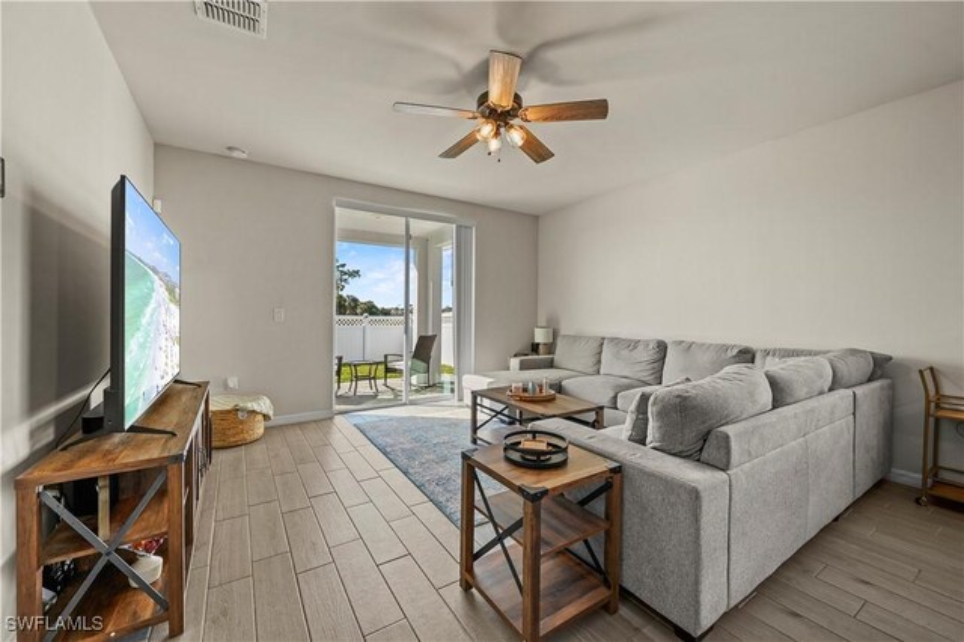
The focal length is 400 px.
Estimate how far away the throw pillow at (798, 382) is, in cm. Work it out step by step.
Opposite edges: (770, 386), (832, 371)
True size ~ 32.0 cm
Apparent size = sqrt((832 - 770)**2 + (386 - 371)**2) = 64 px
Depth = focal length * true size / apparent size = 400 * 32.0 / 64 = 200.0 cm
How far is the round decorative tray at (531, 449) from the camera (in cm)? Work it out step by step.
Opposite edges: (502, 446), (568, 452)
True size ~ 26.0 cm
Apparent size = sqrt((568 - 502)**2 + (452 - 446)**2) = 66 px
Depth = focal length * true size / apparent size = 400 * 26.0 / 66 = 157.6 cm
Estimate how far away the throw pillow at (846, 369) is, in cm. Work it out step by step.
Opposite edges: (829, 364), (874, 364)
True size ~ 28.0 cm
Apparent size = 874 - 829 = 45 px
Depth = focal length * true size / apparent size = 400 * 28.0 / 45 = 248.9 cm
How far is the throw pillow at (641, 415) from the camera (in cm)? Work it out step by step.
Opposite edges: (685, 377), (638, 444)
True size ~ 35.4 cm
Apparent size = sqrt((685 - 638)**2 + (444 - 377)**2) = 82 px
Depth = focal length * true size / apparent size = 400 * 35.4 / 82 = 172.7 cm
